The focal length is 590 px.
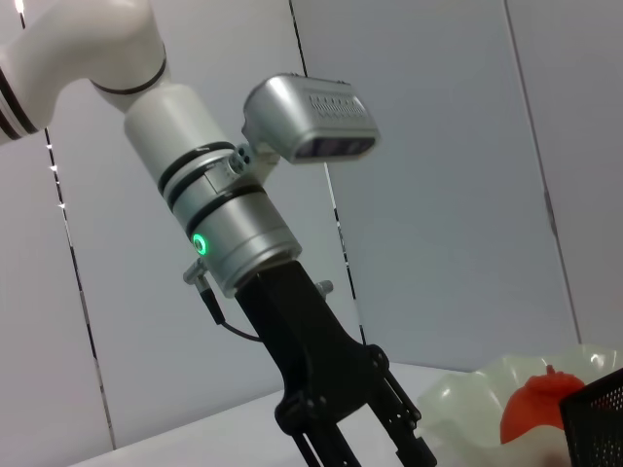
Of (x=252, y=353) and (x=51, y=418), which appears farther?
(x=252, y=353)

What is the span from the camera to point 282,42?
38.48 inches

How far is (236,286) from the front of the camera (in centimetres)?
36.4

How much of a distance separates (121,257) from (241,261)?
1.759 ft

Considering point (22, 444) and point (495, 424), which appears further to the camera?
point (22, 444)

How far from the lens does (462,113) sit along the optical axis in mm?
717

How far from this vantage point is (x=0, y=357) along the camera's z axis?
0.765 meters

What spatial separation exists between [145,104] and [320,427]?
0.749ft

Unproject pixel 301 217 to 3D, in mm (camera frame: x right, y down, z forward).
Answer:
(-27, -28, 965)

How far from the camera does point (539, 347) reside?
68.8 centimetres

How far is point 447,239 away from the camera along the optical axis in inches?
30.70

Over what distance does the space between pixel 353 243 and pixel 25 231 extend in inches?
18.92

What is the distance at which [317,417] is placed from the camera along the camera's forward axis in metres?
0.325

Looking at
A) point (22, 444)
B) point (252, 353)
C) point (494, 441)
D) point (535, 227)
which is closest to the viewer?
point (494, 441)

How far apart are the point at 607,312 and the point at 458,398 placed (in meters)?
0.186

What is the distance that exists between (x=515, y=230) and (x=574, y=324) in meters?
0.121

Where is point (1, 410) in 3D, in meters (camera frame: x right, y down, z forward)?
(-0.404, 0.225, 0.760)

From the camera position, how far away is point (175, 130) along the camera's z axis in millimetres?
377

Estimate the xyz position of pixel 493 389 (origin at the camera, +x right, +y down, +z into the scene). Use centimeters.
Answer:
(16.8, 14.9, 57.0)

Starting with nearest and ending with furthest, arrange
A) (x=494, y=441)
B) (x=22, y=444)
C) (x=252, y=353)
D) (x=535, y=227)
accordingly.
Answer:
(x=494, y=441), (x=535, y=227), (x=22, y=444), (x=252, y=353)

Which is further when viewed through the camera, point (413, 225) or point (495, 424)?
point (413, 225)

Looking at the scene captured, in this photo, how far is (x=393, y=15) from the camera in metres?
0.788

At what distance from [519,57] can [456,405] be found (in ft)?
1.209
